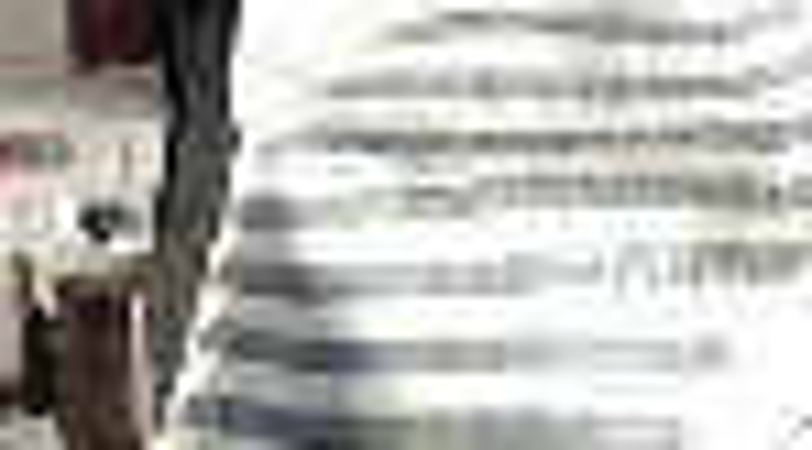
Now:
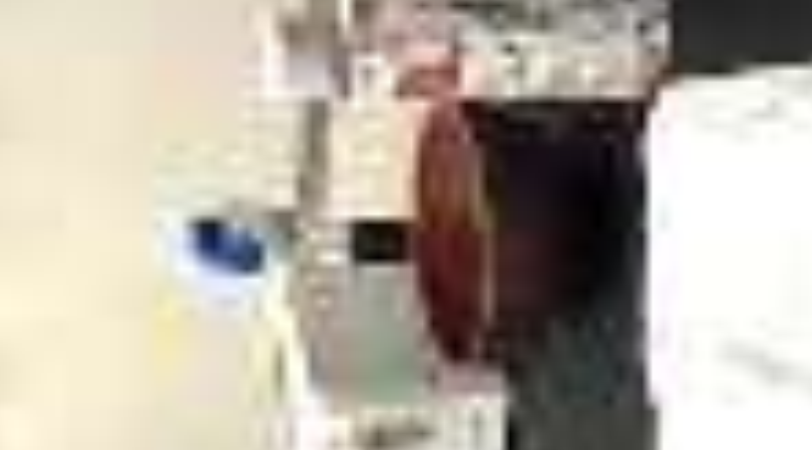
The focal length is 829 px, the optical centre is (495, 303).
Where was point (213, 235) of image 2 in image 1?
out of view
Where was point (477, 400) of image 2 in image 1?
[126, 123]
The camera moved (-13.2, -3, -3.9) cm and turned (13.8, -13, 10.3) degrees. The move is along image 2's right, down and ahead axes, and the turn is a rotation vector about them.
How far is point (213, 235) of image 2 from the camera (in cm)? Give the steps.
Same point in image 1: out of view, so can't triangulate
Estimated depth: about 64.0 cm
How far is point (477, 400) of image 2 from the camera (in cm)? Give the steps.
Same point in image 1: (126, 123)
Lens distortion: too large to triangulate
Estimated depth: about 71.6 cm
